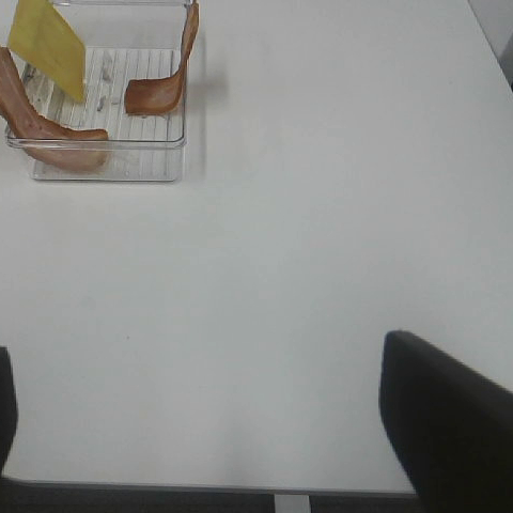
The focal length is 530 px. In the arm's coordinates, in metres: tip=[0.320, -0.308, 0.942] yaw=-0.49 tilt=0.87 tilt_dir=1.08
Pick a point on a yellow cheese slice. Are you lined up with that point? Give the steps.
Yellow cheese slice: pixel (42, 37)
Spot straight below the gripper: (179, 471)
Error right in the image ≈ -0.116 m
Error up in the image ≈ 0.335 m
Image right, in the arm's axes = (cos(yaw), sin(yaw)) = (cos(-0.49), sin(-0.49)) = (0.882, -0.471)
Image up, in the arm's axes = (-sin(yaw), cos(yaw)) = (0.471, 0.882)
Move = error right × image right + error up × image up = -0.116 × (0.882, -0.471) + 0.335 × (0.471, 0.882) = (0.055, 0.350) m
Target = tip + move = (0.320, -0.308) + (0.055, 0.350) = (0.375, 0.042) m
Distance to move = √(0.055² + 0.350²) = 0.354 m
Lined up (within 0.02 m)? 0.354 ≥ 0.02, so no
